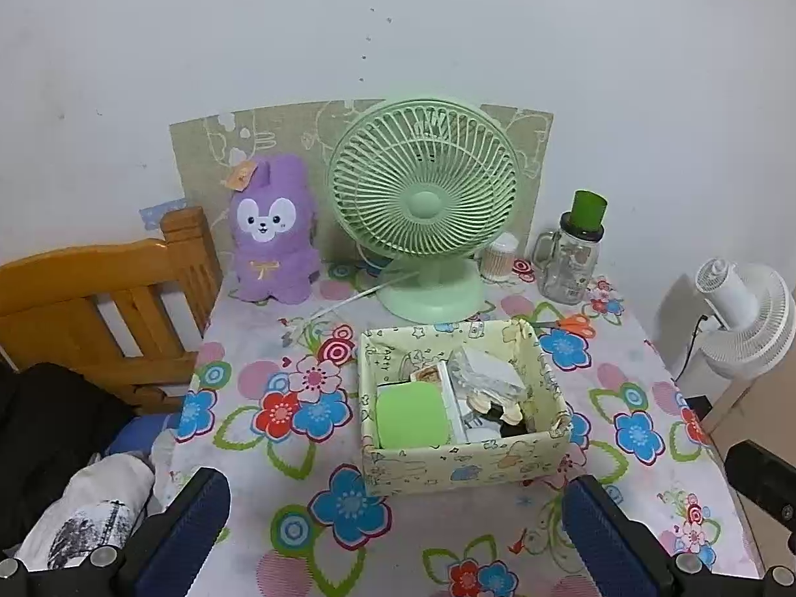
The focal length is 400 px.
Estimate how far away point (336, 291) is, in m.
0.633
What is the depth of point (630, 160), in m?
0.572
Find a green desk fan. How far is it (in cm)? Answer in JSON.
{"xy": [423, 174], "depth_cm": 37.2}
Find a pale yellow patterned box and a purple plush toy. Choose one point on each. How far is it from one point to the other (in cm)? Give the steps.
Pale yellow patterned box: pixel (390, 353), depth ≈ 45.0 cm
Purple plush toy: pixel (275, 212), depth ≈ 52.8 cm
Difference across the image ≈ 26.1 cm
Depth difference = 52.8 - 45.0 = 7.8 cm
Distance = sqrt(difference across the image^2 + depth difference^2) = sqrt(26.1^2 + 7.8^2) = 27.2 cm
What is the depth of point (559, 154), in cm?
57.0
